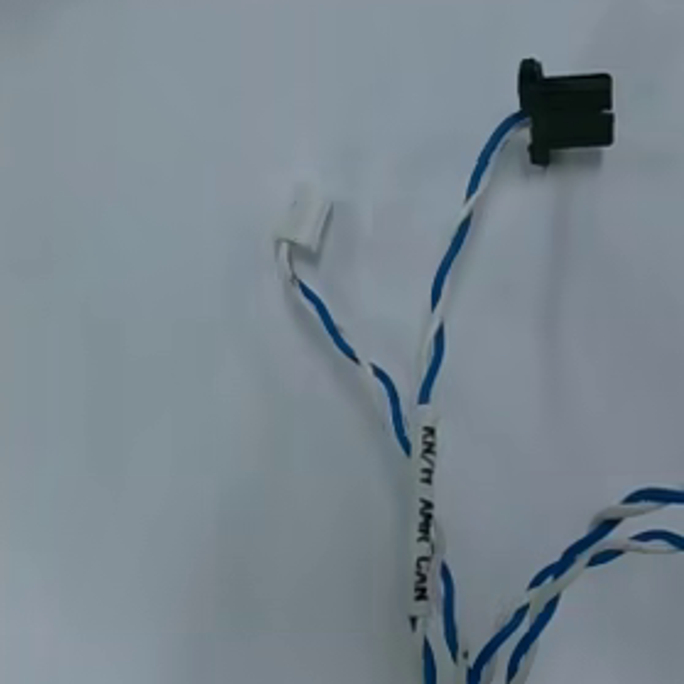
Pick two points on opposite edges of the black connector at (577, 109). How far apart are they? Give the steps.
Physical size ≈ 1.1 cm
Opposite edges: (522, 113), (612, 107)
Size in pixels = sqrt((612 - 522)^2 + (113 - 107)^2) = 90 px
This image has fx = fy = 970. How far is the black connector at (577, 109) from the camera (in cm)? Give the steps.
Depth = focal length * physical size / size in pixels = 970 * 1.1 / 90 = 11.9 cm
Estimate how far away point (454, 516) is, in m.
0.128
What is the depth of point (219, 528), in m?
0.132
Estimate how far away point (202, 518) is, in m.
0.132
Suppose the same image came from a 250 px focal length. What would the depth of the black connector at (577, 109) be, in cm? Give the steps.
Depth = focal length * physical size / size in pixels = 250 * 1.1 / 90 = 3.1 cm
